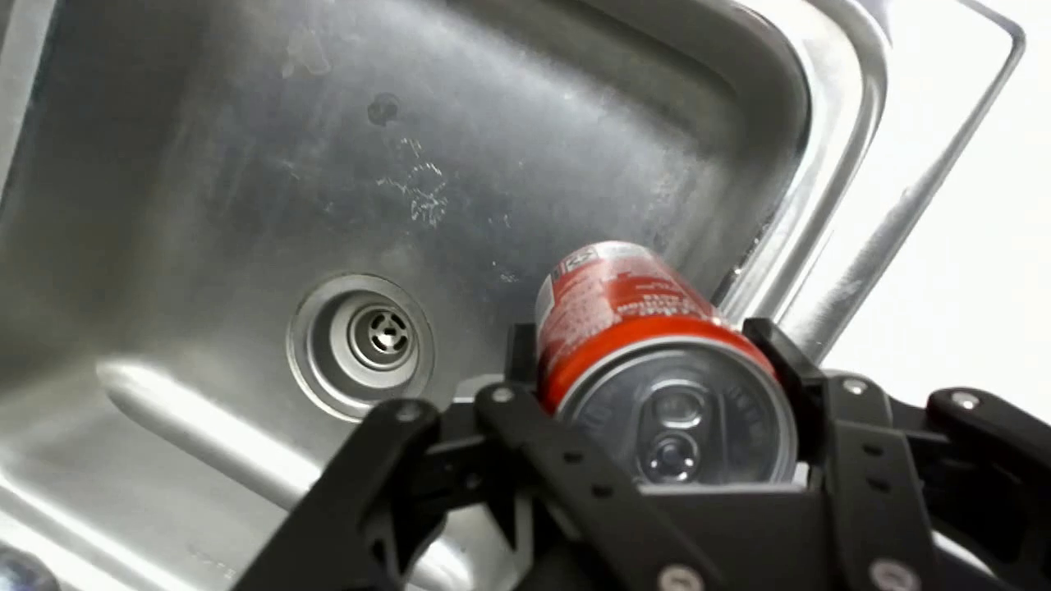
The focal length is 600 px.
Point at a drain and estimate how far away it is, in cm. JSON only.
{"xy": [359, 331], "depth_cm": 45.0}
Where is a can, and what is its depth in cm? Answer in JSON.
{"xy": [658, 380], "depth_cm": 13.3}
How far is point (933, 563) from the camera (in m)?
0.073
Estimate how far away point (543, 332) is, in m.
0.169
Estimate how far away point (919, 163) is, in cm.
26.5
